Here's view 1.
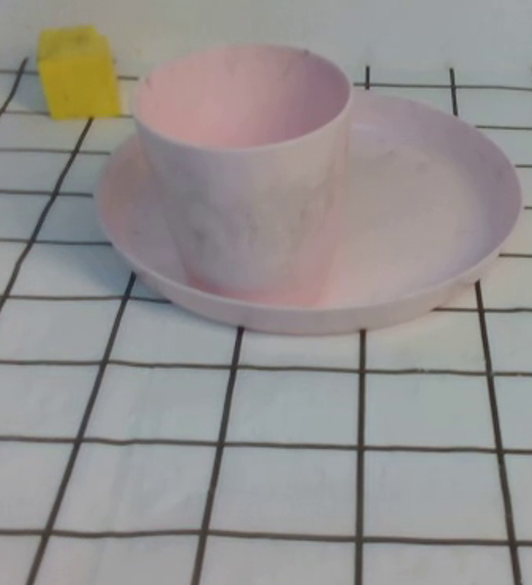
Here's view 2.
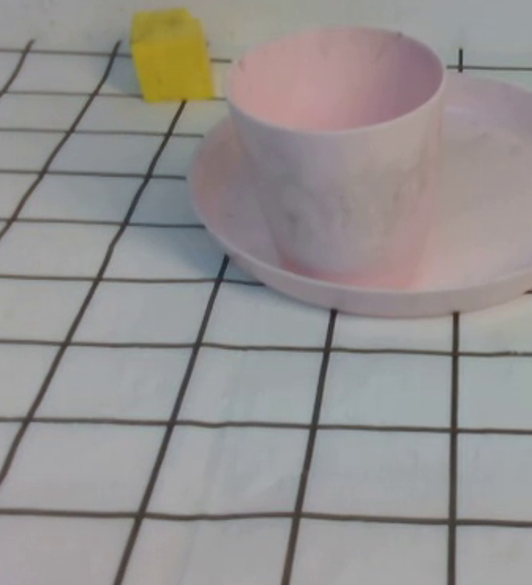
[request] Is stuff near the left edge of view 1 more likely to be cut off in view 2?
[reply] no
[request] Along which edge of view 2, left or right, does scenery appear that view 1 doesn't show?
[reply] left
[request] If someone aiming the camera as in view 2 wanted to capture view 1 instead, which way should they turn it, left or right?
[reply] right
